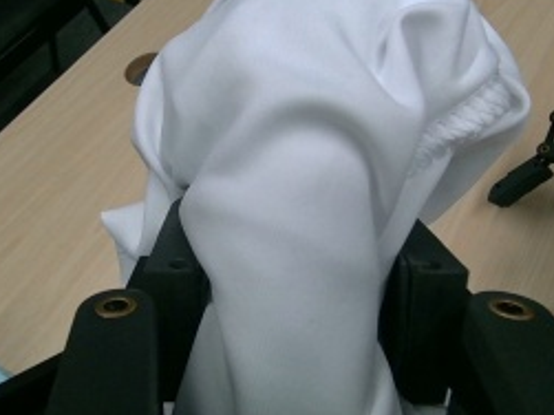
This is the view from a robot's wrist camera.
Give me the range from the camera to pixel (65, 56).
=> 1.523 meters.
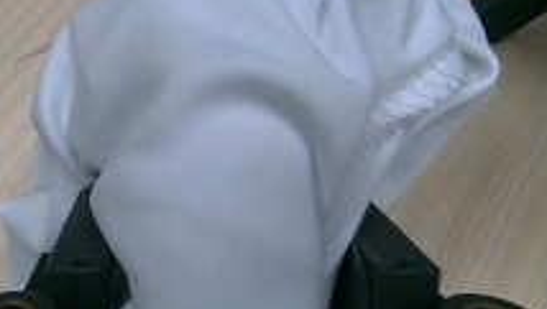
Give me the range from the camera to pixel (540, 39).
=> 0.223 meters.
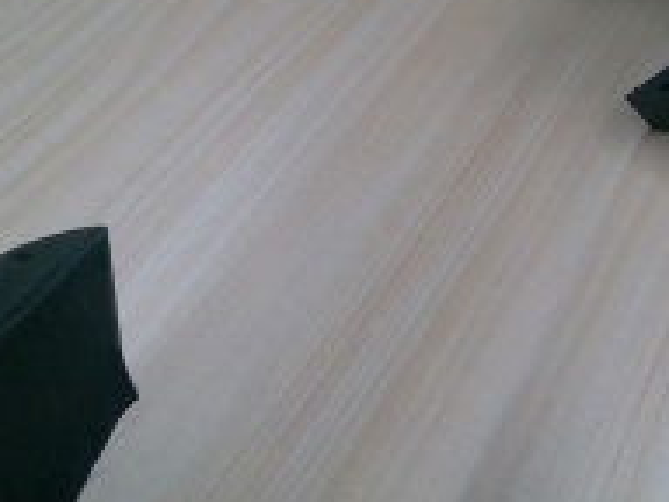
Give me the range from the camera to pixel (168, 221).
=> 0.215 meters.
